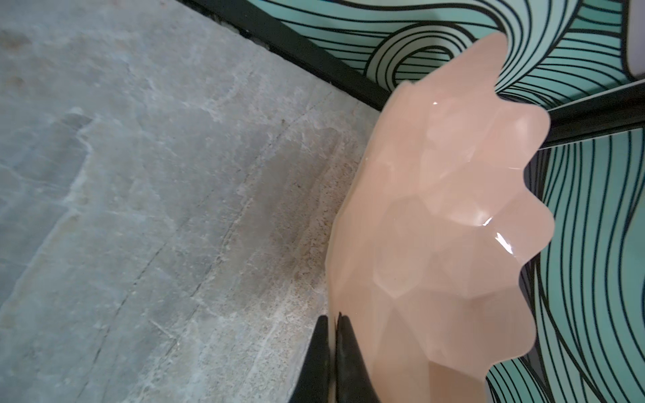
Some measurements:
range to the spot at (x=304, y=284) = 15.0 centimeters
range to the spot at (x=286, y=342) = 13.9 centimeters
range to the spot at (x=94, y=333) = 9.4 centimeters
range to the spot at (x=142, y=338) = 10.2 centimeters
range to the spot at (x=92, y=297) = 9.5 centimeters
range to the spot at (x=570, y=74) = 21.1 centimeters
